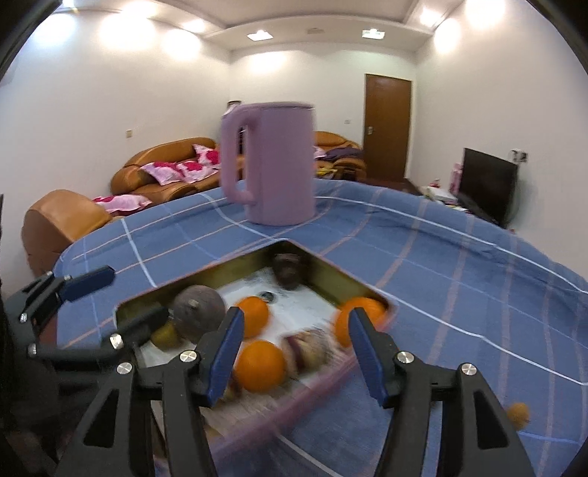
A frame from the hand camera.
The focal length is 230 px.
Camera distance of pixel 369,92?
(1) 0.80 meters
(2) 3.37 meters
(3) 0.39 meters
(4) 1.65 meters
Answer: (2) 3.37 meters
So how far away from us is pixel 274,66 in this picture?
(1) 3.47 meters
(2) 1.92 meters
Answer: (1) 3.47 meters
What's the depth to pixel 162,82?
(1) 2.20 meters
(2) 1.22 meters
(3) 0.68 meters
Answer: (1) 2.20 meters
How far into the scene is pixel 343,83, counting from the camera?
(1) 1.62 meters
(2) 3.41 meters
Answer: (2) 3.41 meters
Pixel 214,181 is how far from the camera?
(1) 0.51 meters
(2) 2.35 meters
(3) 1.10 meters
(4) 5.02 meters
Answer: (2) 2.35 meters
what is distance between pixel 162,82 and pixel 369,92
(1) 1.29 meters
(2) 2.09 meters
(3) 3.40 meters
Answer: (3) 3.40 meters
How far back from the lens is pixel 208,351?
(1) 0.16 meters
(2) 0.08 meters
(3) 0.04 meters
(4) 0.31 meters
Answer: (2) 0.08 meters
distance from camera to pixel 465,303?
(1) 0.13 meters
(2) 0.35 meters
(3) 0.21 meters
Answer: (3) 0.21 meters
